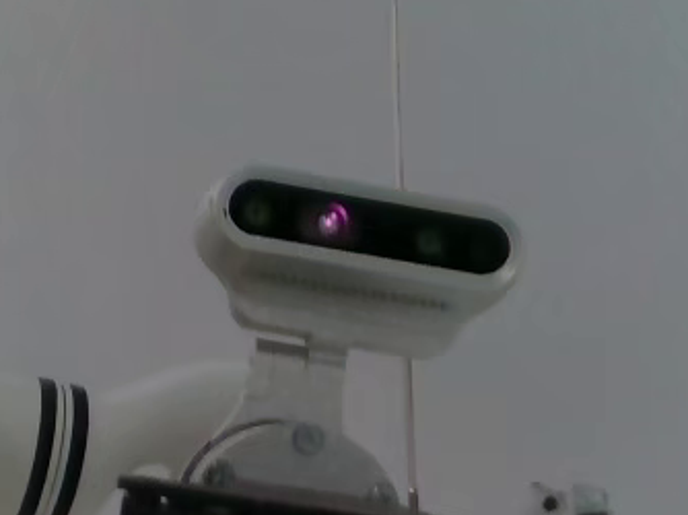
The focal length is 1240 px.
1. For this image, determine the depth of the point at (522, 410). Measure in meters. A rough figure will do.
Looks like 0.74 meters.
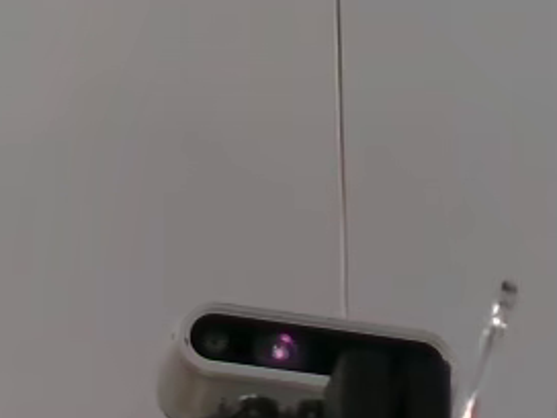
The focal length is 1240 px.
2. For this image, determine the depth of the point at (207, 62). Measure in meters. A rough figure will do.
Looks like 0.79 meters.
